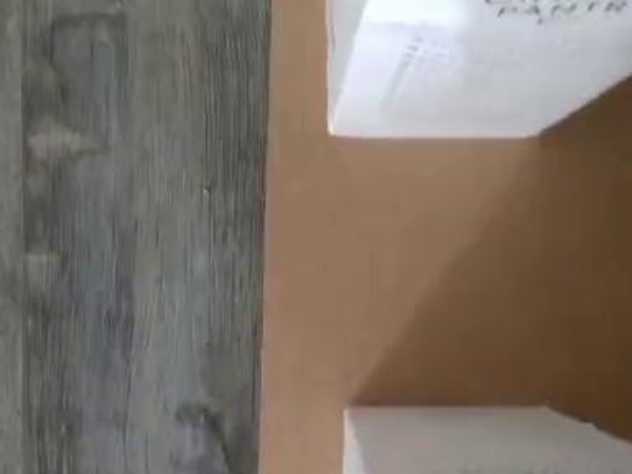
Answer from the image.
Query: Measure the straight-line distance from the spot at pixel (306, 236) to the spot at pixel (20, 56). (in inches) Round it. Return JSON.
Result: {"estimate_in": 6}
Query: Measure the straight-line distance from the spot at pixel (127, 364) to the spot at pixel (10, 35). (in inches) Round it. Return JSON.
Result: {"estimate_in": 5}
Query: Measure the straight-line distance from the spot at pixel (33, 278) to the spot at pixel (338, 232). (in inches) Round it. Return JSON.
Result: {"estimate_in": 5}
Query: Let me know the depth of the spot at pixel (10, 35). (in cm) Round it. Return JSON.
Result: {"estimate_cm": 38}
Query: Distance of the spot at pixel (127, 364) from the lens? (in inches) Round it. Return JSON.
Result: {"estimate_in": 15}
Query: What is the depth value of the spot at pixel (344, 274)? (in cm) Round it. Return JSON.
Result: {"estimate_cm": 31}
